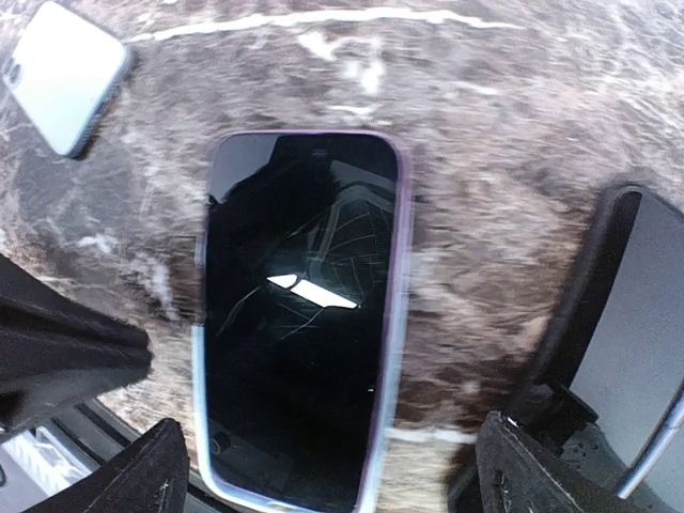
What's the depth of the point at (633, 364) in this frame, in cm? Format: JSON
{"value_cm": 10.1}
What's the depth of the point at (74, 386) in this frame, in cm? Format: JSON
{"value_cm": 9.2}
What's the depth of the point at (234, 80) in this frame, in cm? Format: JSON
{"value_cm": 14.3}
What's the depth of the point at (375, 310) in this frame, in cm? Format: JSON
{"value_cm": 11.6}
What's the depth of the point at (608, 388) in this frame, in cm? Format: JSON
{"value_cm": 10.3}
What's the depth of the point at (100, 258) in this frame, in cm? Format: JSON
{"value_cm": 15.9}
